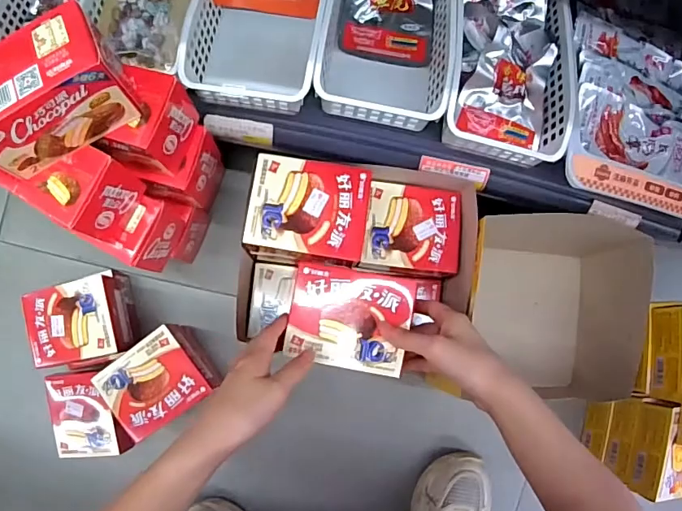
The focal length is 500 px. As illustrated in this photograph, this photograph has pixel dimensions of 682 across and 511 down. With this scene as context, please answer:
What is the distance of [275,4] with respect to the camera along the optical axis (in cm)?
46.7

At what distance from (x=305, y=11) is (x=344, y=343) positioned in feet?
1.101

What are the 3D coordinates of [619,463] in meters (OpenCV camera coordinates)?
(0.355, 0.253, 0.514)

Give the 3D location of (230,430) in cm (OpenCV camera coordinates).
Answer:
(-7.1, 12.0, 32.0)

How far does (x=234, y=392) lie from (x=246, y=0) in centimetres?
37.7

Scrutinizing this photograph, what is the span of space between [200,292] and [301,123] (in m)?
0.271

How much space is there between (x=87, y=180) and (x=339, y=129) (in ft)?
0.809

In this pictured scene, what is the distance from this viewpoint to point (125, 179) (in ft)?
1.289

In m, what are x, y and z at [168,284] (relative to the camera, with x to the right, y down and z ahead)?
(-0.221, 0.039, 0.617)

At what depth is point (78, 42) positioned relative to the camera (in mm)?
265

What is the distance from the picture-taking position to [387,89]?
48.4 centimetres

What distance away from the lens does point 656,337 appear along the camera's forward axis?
50.1cm

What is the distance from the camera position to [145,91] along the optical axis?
36.0 centimetres

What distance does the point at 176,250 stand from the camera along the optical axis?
0.535m

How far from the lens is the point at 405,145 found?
0.487 m

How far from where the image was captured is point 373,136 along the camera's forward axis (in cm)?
48.5
